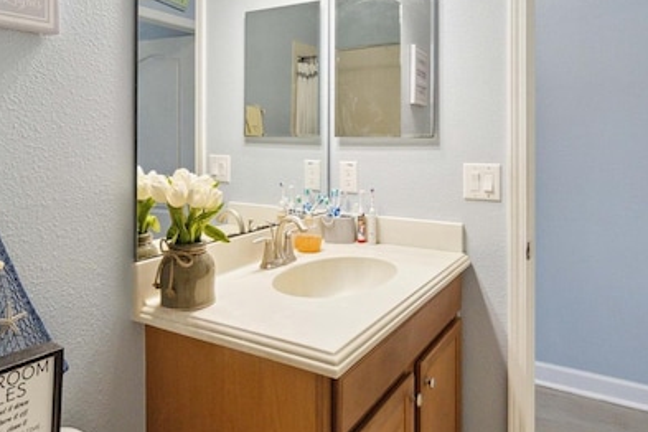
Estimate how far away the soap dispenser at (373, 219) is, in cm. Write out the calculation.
Opposite edges: (371, 188), (373, 244)
Physical span ≈ 20.5 cm
Span in the image = √((373 - 371)² + (244 - 188)²) = 56 px
Focal length ≈ 510 px
Depth = focal length · physical span / span in the image = 510 · 20.5 / 56 = 186.7 cm
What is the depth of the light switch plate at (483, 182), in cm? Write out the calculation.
Opposite edges: (462, 182), (500, 182)
Physical span ≈ 12.6 cm
Span in the image = 500 - 462 = 38 px
Depth = focal length · physical span / span in the image = 510 · 12.6 / 38 = 169.1 cm
